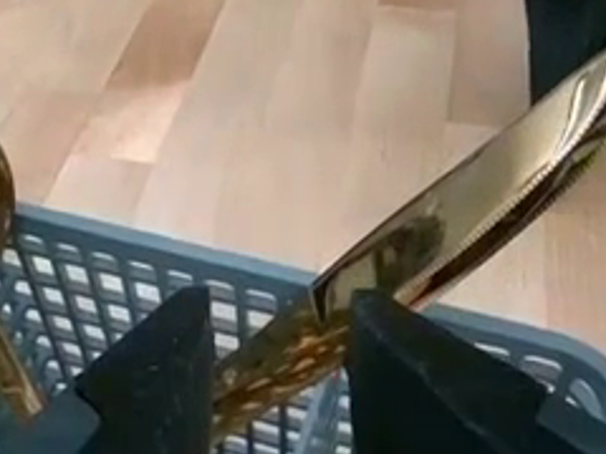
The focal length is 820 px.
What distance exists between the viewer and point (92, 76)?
46.1 cm

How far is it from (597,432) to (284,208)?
32.7 centimetres

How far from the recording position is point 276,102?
0.447 metres

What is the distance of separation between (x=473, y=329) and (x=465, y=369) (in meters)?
0.124

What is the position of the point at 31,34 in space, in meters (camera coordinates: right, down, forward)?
(-0.171, -0.121, 0.490)

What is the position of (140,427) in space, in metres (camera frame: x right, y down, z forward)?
(-0.014, 0.017, 0.068)

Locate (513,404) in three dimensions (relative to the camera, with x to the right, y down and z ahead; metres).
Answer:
(0.018, 0.015, 0.075)

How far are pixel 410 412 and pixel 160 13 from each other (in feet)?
1.507

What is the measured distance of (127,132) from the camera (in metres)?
0.430

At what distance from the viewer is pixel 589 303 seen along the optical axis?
0.362 meters

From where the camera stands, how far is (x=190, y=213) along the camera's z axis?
1.290ft

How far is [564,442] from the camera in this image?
69 mm

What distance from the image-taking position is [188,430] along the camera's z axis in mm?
87

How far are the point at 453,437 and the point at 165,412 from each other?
0.081 ft

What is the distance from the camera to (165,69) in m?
0.466

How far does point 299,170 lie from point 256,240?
5.0 cm

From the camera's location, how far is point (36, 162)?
0.415 metres
